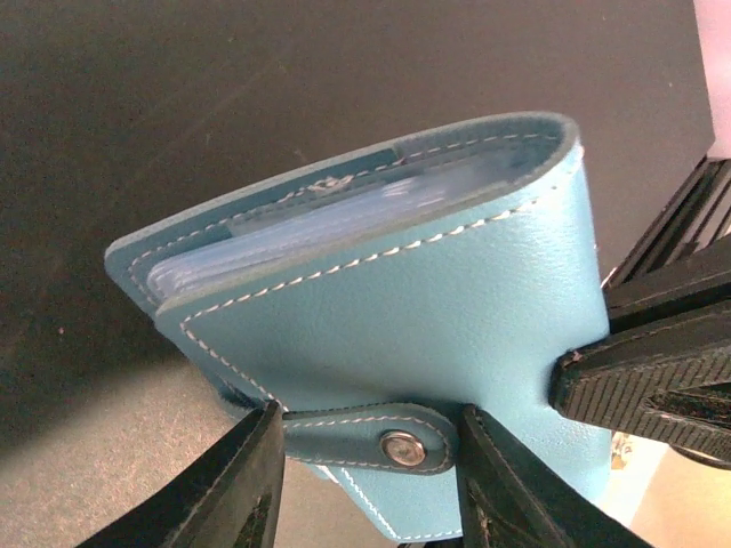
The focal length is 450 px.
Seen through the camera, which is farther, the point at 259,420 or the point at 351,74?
the point at 351,74

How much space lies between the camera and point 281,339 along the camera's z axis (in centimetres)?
7.8

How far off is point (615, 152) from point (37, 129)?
0.36 meters

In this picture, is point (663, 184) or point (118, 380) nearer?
point (118, 380)

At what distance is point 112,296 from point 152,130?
0.05 metres

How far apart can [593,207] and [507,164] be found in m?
0.29

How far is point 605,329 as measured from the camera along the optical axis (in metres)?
0.09

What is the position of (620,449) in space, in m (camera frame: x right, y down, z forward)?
(0.187, 0.126, 0.327)

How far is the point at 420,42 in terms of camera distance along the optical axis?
0.680 ft

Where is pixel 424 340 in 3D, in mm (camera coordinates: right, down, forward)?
(10, 11, 78)

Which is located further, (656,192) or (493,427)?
(656,192)

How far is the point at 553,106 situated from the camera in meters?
0.28

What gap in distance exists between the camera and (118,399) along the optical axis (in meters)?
0.13

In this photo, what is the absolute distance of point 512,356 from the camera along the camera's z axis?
82mm

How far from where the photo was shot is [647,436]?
0.09 m

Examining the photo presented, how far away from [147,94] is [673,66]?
48.1cm

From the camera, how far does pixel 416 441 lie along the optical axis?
8.9cm
